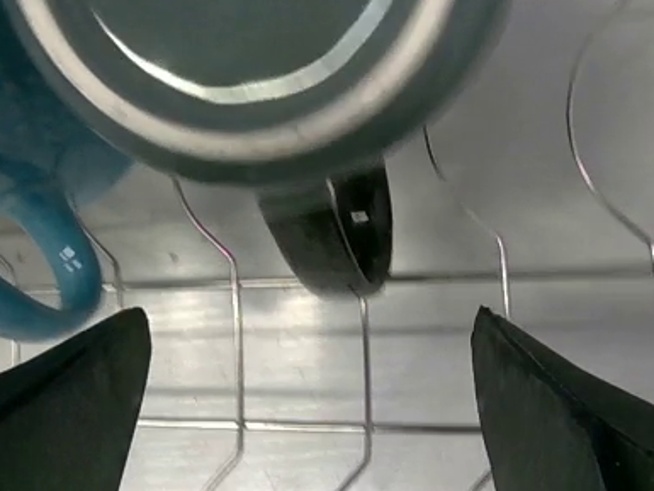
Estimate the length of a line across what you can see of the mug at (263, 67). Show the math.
True size ~ 6.8 cm
Opposite edges: (41, 67), (474, 67)
Apparent size = 474 - 41 = 433 px
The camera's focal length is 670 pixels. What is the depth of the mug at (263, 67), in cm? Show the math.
Distance = focal length * true size / apparent size = 670 * 6.8 / 433 = 10.5 cm
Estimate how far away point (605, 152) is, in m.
0.217
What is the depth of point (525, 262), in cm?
22.1
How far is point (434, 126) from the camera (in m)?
0.230
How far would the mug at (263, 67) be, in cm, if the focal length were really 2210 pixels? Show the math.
Distance = focal length * true size / apparent size = 2210 * 6.8 / 433 = 34.7 cm
